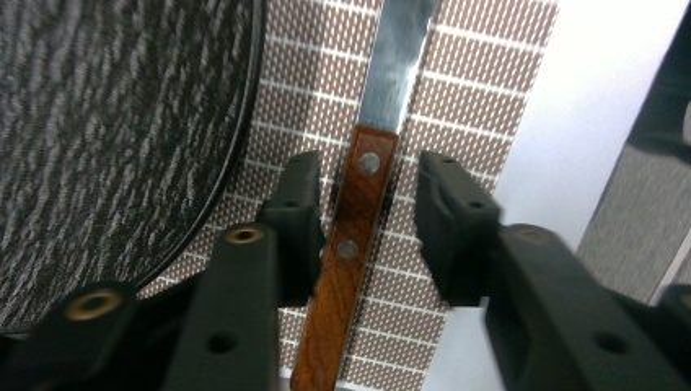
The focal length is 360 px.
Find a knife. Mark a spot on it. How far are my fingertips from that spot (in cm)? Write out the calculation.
Where the fingertips would meet: at (377, 202), depth ~ 11.2 cm
Knife: at (359, 202), depth ~ 10.7 cm
Ahead = object depth - fingertip depth = 10.7 - 11.2 = -0.5 cm
Right of the fingertips ~ -0.6 cm
Down from the fingertips ~ 0.0 cm
Distance = sqrt(ahead**2 + right**2 + down**2) = sqrt((-0.5)**2 + (-0.6)**2 + 0.0**2) = 0.8 cm
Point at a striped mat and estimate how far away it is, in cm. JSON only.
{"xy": [457, 123], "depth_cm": 10.6}
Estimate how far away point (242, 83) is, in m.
0.09
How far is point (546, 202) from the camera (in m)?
0.11
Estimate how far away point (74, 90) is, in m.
0.10
